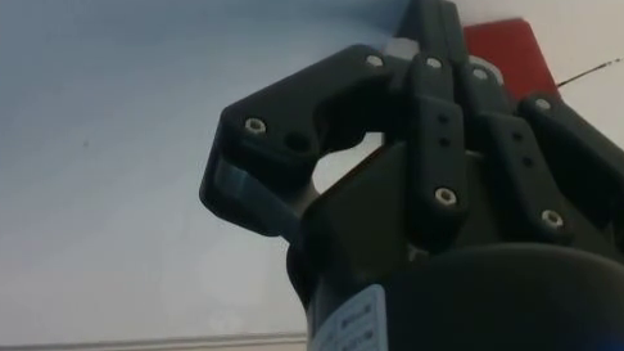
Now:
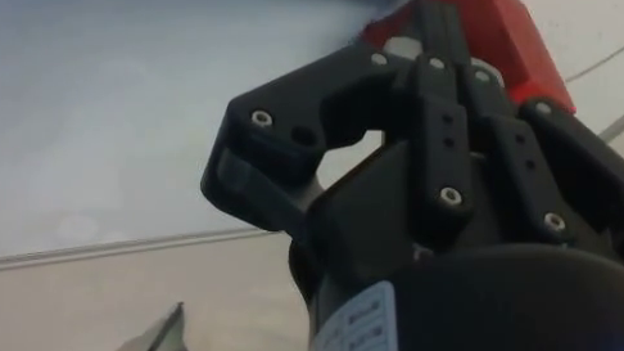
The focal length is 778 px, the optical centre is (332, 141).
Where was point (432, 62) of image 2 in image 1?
moved
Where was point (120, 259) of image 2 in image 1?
[258, 350]
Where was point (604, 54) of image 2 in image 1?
out of view
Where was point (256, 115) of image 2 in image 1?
moved
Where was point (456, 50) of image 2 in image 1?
moved
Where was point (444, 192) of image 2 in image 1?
moved
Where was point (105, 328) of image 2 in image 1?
out of view
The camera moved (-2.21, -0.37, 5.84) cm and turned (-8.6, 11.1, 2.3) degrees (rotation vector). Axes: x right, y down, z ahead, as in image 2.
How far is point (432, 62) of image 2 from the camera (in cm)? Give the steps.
Match in image 1: it moved, so can't triangulate
Depth ≈ 18.9 cm
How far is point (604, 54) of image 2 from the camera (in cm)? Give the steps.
Match in image 1: out of view, so can't triangulate
Depth ≈ 37.0 cm
